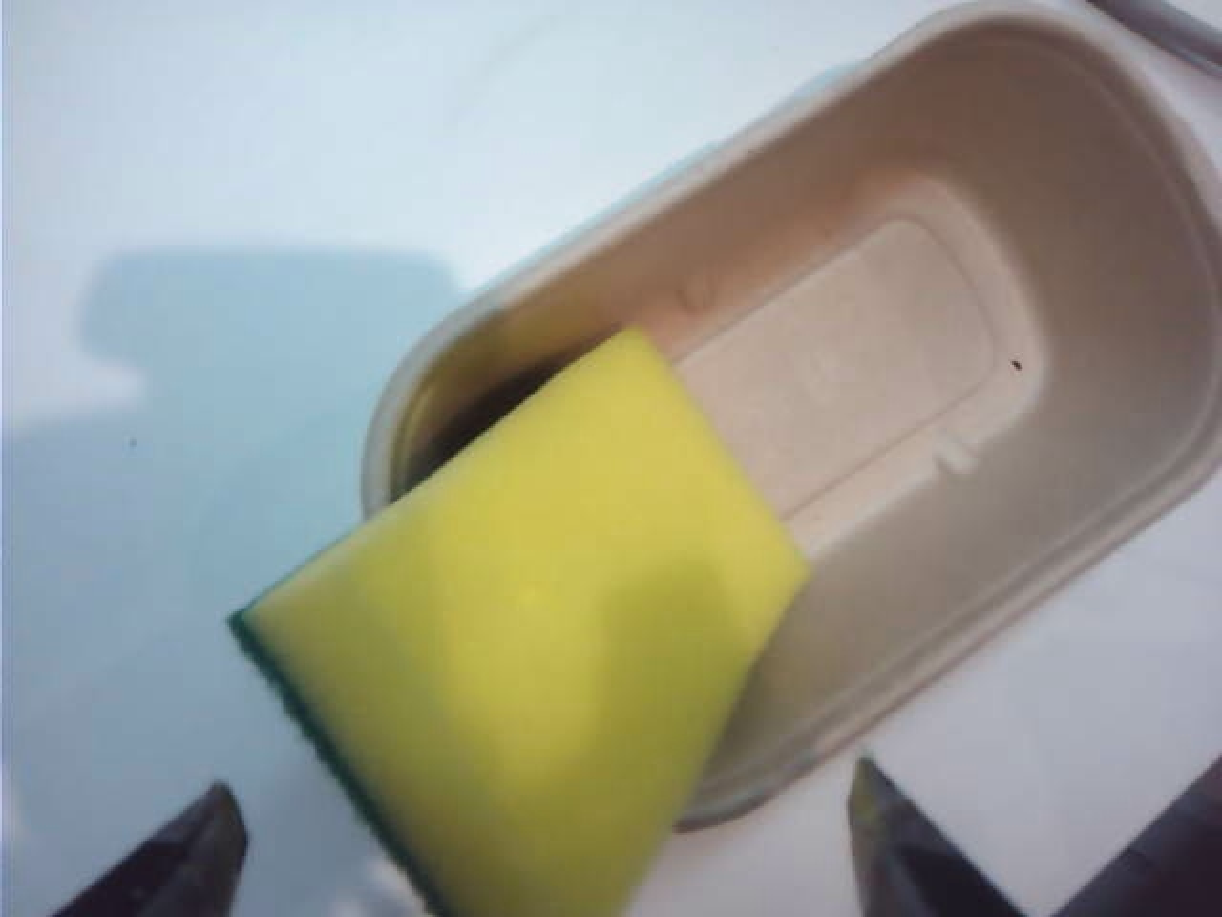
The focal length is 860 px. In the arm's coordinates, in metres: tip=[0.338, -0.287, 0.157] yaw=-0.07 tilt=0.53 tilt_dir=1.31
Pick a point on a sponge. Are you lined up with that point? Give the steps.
Sponge: at (516, 660)
Where the gripper would land: (537, 703)
Offset right in the image ≈ -0.003 m
Offset up in the image ≈ 0.007 m
Image right, in the arm's axes = (cos(yaw), sin(yaw)) = (cos(-0.07), sin(-0.07)) = (0.998, -0.070)
Image up, in the arm's axes = (-sin(yaw), cos(yaw)) = (0.070, 0.998)
Move = offset right * image right + offset up * image up = -0.003 * (0.998, -0.070) + 0.007 * (0.070, 0.998) = (-0.003, 0.007) m
Goal = tip + move = (0.338, -0.287) + (-0.003, 0.007) = (0.335, -0.280) m
Length of the move = sqrt((-0.003)^2 + 0.007^2) = 0.008 m
Lined up (within 0.02 m)? 0.008 < 0.02, so yes
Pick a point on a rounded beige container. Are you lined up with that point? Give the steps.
Rounded beige container: at (930, 291)
Where the gripper would land: (537, 703)
Offset right in the image ≈ 0.101 m
Offset up in the image ≈ 0.087 m
Image right, in the arm's axes = (cos(yaw), sin(yaw)) = (cos(-0.07), sin(-0.07)) = (0.998, -0.070)
Image up, in the arm's axes = (-sin(yaw), cos(yaw)) = (0.070, 0.998)
Move = offset right * image right + offset up * image up = 0.101 * (0.998, -0.070) + 0.087 * (0.070, 0.998) = (0.107, 0.080) m
Goal = tip + move = (0.338, -0.287) + (0.107, 0.080) = (0.445, -0.207) m
Length of the move = sqrt(0.107^2 + 0.080^2) = 0.134 m
Lined up (within 0.02 m)? 0.134 >= 0.02, so no
